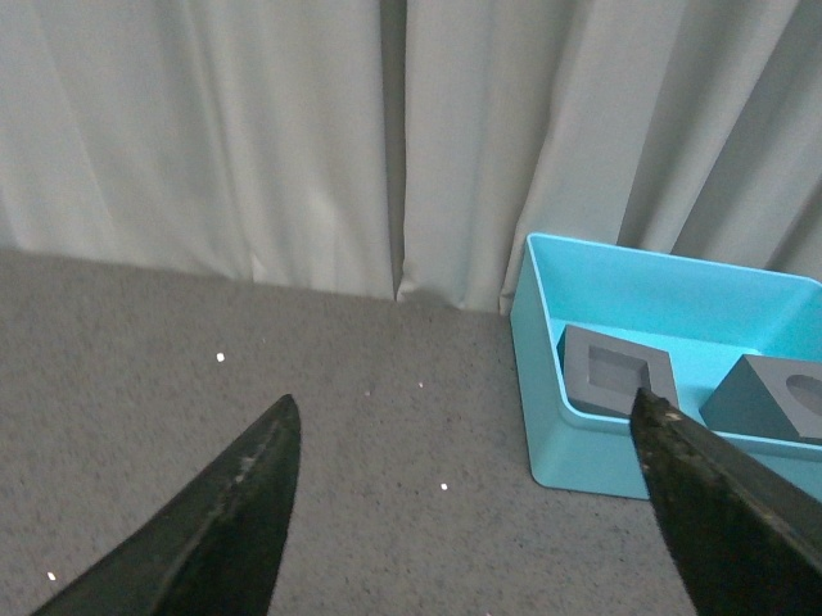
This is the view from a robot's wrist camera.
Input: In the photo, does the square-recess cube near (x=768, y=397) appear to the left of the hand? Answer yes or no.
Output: No.
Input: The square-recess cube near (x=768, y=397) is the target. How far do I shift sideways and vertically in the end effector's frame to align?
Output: 288 millimeters to the right, 203 millimeters down.
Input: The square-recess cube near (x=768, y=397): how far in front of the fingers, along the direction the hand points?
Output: 252 millimeters.
